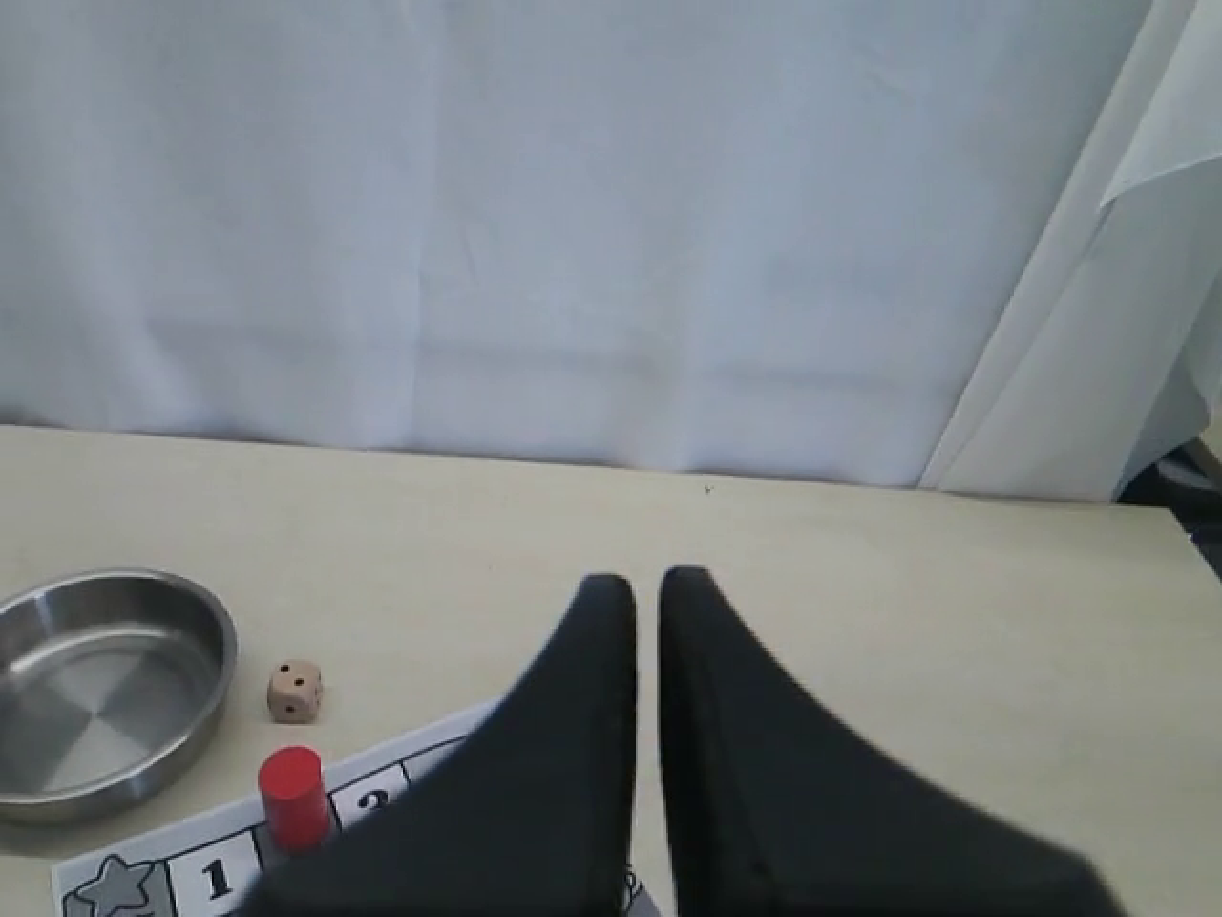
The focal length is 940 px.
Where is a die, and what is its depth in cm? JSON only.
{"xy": [294, 686], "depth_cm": 61.3}
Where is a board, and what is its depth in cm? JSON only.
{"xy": [193, 868], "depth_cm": 54.1}
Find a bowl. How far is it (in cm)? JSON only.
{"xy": [117, 658], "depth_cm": 65.1}
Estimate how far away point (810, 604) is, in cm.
75.8
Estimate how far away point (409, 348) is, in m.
0.806
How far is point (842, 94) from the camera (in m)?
0.684
